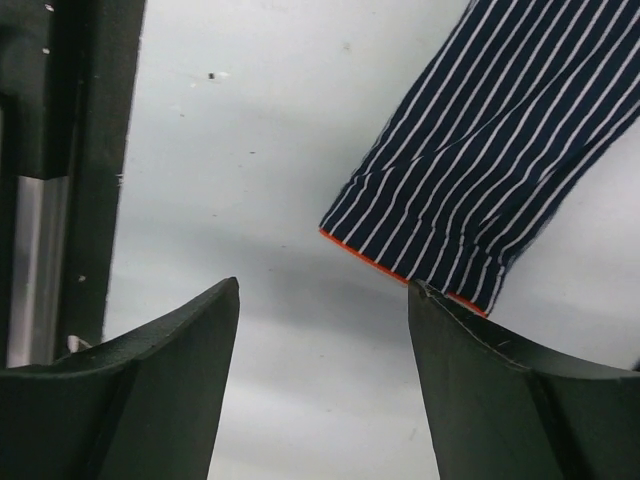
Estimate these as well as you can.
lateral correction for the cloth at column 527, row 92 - right
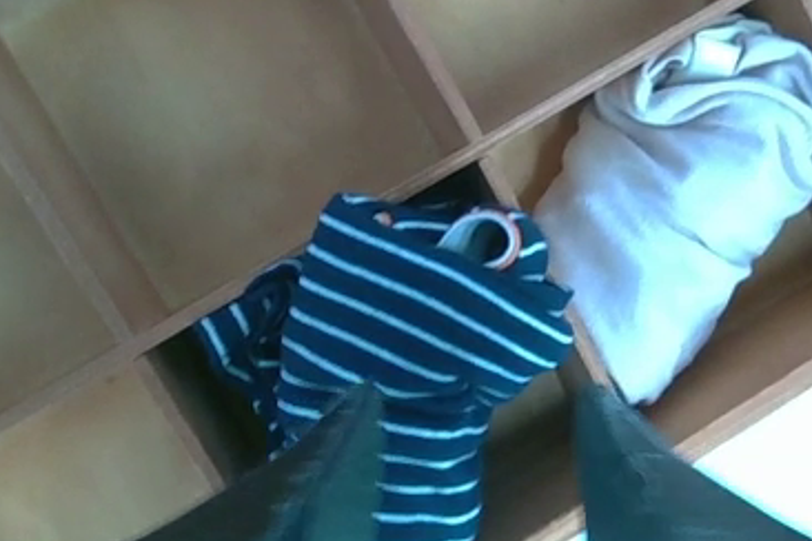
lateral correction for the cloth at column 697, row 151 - right
